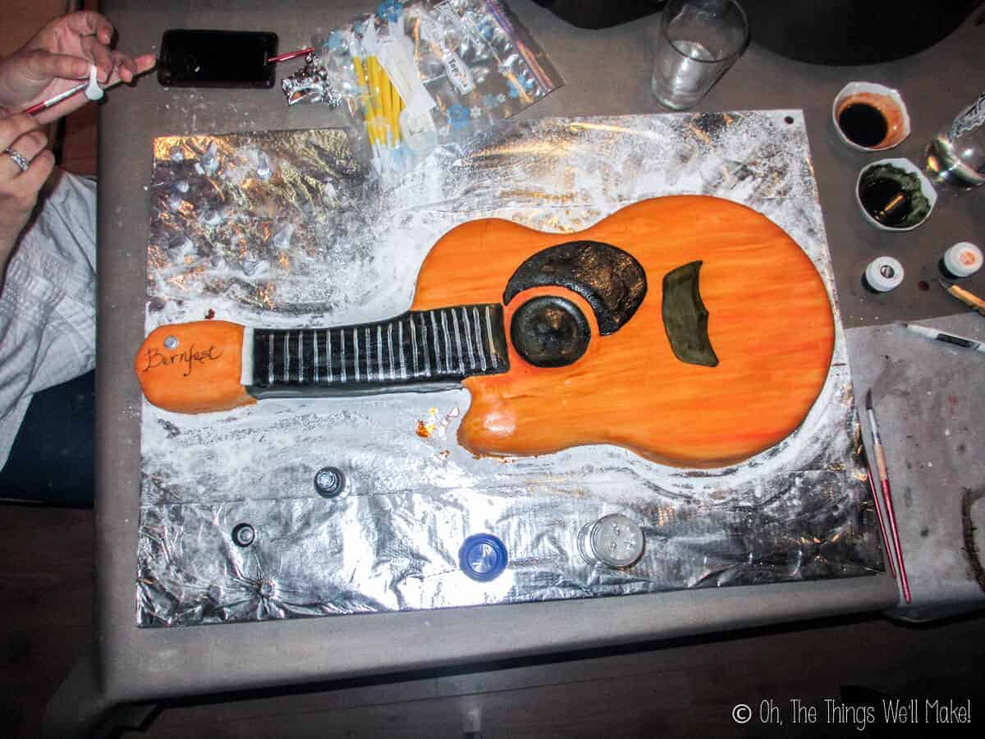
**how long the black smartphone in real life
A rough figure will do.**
11 centimeters

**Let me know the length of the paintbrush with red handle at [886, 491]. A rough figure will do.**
19 centimeters

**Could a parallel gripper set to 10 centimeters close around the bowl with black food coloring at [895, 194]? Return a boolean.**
true

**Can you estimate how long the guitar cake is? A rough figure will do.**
59 centimeters

